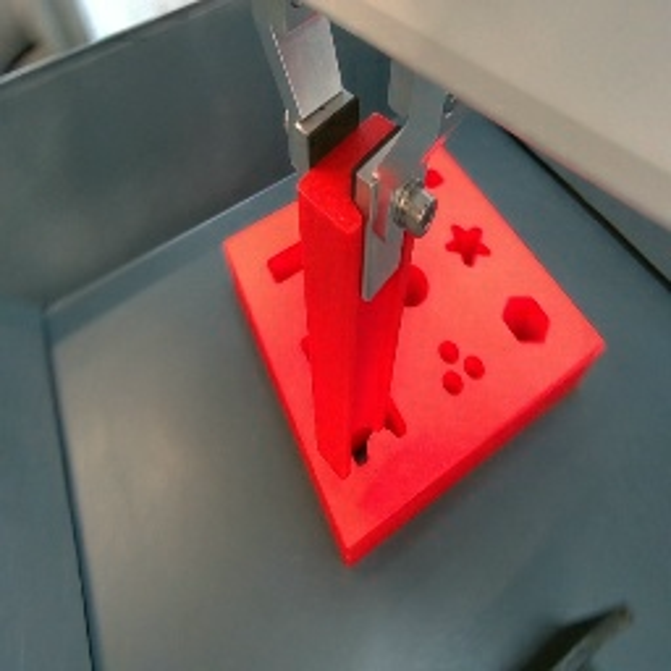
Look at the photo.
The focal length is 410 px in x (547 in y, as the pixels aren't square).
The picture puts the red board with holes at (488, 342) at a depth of 31 cm.
